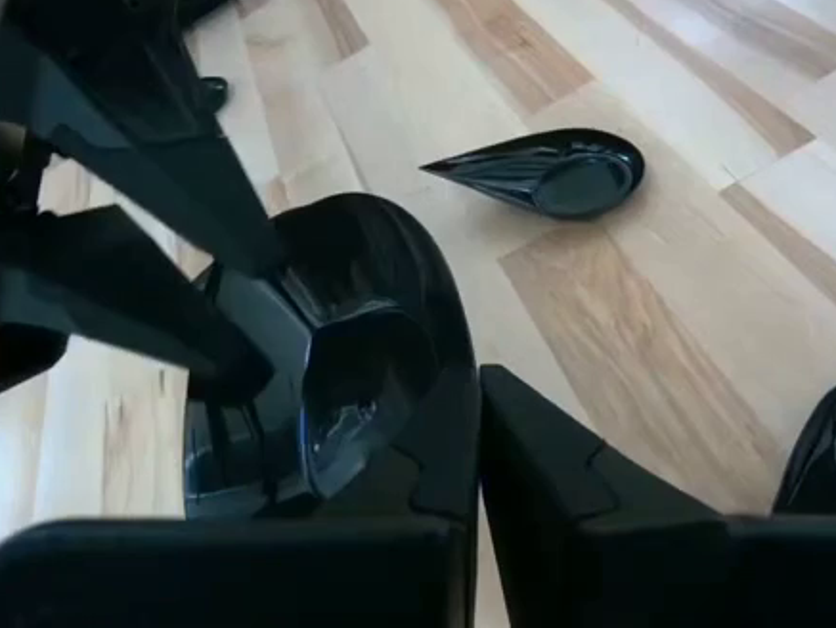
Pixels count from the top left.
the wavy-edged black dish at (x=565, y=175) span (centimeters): 9
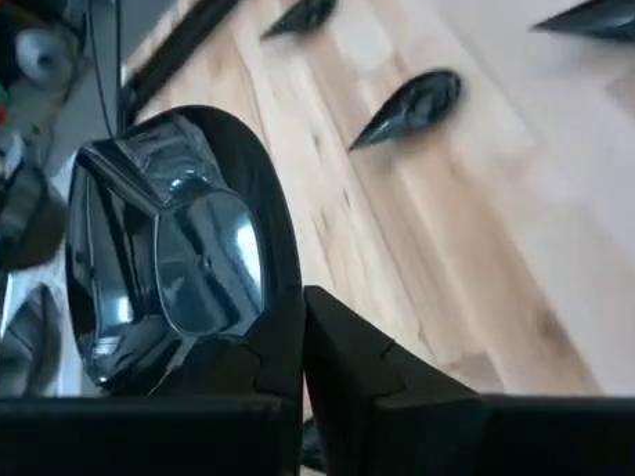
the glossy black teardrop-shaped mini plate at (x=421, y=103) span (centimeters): 8
